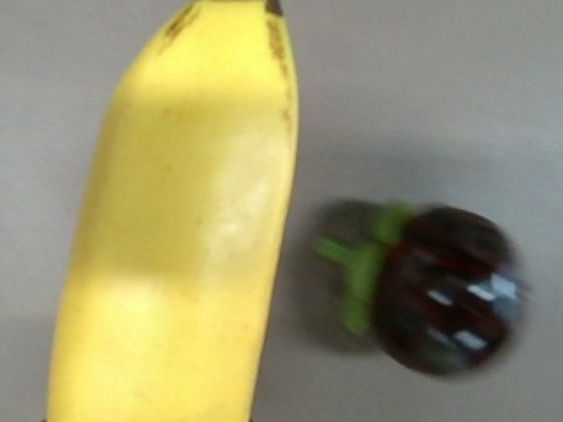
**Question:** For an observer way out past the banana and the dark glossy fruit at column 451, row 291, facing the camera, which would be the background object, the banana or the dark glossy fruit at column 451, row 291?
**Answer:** the banana

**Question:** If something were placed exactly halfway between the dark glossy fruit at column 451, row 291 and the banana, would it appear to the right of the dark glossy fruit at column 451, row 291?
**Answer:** no

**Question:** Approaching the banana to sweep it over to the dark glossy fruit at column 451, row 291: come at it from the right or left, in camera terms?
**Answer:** left

